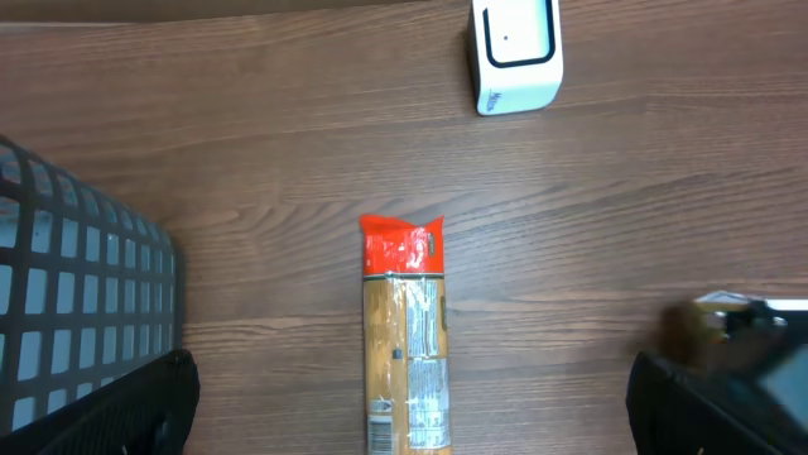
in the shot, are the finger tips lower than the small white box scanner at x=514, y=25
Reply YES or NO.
YES.
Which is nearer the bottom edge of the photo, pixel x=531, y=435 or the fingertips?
Pixel x=531, y=435.
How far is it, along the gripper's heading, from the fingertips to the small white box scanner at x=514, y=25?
Approximately 15.9 in.
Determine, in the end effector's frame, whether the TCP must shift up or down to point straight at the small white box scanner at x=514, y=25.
Up.
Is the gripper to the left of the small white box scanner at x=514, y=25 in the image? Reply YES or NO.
YES.
